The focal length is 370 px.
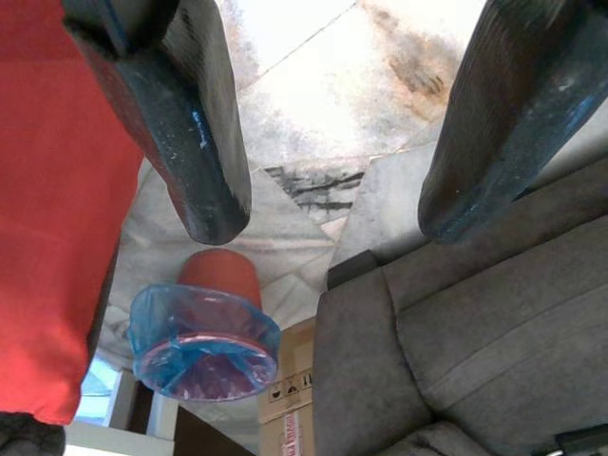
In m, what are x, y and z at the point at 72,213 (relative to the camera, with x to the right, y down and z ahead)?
(-0.191, -0.015, 0.305)

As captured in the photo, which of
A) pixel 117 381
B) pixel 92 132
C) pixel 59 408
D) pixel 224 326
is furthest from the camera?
pixel 117 381

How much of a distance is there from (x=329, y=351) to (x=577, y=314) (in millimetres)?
450

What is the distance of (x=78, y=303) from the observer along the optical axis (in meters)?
0.30

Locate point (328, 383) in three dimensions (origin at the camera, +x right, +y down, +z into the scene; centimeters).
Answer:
(4.5, 30.4, 75.2)

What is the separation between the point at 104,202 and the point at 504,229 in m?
0.70

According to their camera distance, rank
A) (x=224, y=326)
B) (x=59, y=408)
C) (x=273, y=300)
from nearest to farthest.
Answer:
(x=59, y=408), (x=224, y=326), (x=273, y=300)

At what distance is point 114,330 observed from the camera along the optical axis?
1.07 meters

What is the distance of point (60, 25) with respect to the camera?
36.1 centimetres

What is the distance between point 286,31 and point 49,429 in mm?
596

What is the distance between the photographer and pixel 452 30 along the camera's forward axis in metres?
0.61

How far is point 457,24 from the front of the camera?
604mm

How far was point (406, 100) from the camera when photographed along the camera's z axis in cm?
68.6

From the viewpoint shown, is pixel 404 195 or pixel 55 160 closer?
pixel 55 160

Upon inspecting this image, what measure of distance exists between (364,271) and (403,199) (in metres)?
0.19

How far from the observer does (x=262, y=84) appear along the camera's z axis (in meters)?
0.65

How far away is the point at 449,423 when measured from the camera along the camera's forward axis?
593 millimetres

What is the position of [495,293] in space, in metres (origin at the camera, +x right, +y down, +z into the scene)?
(0.322, 0.104, 0.633)

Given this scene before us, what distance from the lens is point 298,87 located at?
2.156 feet

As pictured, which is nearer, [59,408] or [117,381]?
[59,408]

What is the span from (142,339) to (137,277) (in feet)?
0.82

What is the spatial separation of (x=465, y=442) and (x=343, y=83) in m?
0.62

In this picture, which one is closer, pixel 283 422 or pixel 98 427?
pixel 98 427
